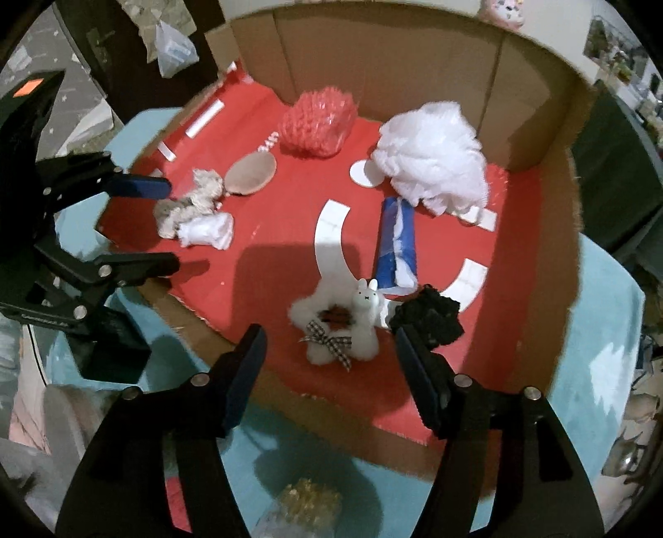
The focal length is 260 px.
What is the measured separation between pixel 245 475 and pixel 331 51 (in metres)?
0.36

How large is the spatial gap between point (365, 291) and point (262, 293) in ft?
0.24

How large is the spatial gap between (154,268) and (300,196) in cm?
12.8

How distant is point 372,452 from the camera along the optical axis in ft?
0.33

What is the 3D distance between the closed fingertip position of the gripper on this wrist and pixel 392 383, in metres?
0.05

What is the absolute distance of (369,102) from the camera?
21.7 centimetres

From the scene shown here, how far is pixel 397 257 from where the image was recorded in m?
0.15

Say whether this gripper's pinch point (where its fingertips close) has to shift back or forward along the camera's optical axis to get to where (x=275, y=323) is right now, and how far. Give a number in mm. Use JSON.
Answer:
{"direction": "forward", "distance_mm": 37}

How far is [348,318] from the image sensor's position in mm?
151

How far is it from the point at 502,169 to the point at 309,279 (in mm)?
207

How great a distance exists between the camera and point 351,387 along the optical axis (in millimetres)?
144

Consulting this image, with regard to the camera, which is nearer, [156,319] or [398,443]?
[398,443]

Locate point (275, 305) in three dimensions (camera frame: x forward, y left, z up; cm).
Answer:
(17.1, 3.7, -2.8)

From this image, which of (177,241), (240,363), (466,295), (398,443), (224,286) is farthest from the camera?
(177,241)

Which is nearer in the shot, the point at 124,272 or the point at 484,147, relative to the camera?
the point at 124,272

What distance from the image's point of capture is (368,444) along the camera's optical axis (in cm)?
10.7

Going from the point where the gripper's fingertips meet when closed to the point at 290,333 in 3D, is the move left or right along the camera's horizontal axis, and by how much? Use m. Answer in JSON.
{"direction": "left", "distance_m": 0.026}

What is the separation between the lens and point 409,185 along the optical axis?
16.1cm

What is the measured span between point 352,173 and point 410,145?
68 millimetres

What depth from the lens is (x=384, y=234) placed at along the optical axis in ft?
0.56

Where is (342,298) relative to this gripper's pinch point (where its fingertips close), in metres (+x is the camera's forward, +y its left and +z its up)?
(0.028, -0.007, 0.015)

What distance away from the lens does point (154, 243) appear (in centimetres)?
20.5

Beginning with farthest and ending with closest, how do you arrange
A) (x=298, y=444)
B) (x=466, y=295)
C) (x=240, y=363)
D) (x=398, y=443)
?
(x=466, y=295) > (x=298, y=444) > (x=398, y=443) > (x=240, y=363)

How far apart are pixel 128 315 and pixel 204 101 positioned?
23.8cm

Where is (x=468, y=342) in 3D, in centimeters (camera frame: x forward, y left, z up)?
(14.5, -9.1, -5.2)

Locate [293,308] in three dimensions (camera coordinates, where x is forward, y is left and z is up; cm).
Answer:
(16.2, 2.3, -2.9)

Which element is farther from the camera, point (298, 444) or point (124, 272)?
point (298, 444)
